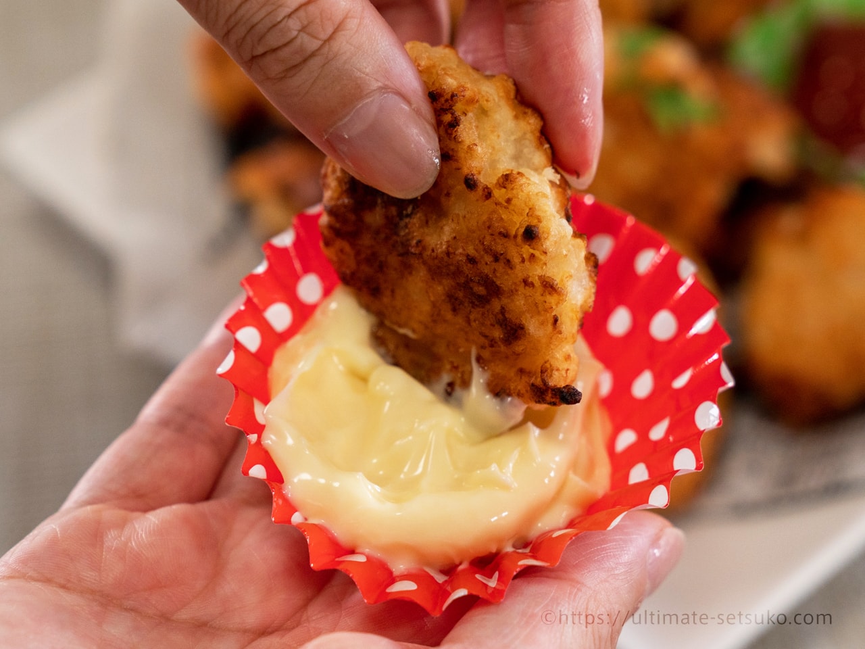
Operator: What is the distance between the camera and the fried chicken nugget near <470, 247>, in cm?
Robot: The camera is 16.3 cm from the fried chicken nugget near <470, 247>.
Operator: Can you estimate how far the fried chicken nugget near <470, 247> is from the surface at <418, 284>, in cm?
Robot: My estimate is 1.2 cm.
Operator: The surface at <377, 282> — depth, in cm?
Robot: Roughly 17.7 cm.
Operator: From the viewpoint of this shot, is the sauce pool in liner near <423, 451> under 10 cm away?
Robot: No
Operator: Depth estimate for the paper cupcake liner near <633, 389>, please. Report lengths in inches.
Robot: The paper cupcake liner near <633, 389> sits about 7.0 in away.
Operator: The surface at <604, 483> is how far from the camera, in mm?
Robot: It's 170 mm away.
